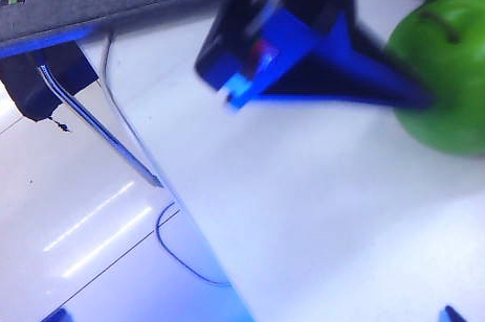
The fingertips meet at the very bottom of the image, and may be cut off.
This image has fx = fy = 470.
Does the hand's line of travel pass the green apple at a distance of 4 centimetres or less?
no

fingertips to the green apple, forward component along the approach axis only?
13.6 centimetres

